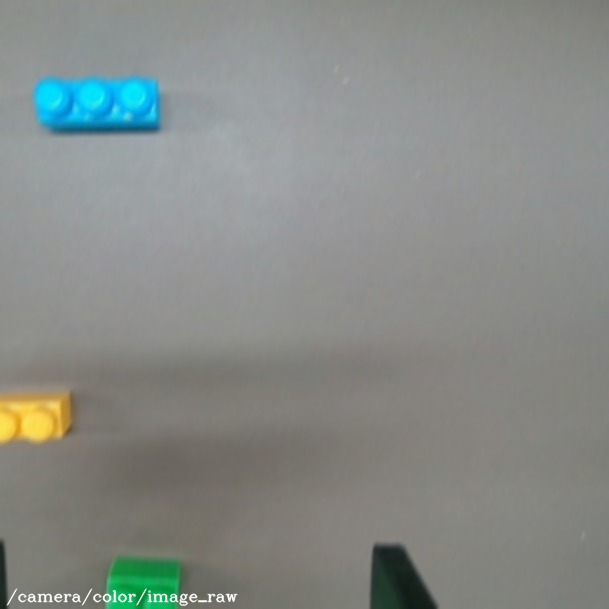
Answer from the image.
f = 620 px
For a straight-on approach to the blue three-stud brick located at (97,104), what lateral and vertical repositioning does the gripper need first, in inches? left: 3.7 in, up: 8.0 in
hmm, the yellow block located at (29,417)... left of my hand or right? left
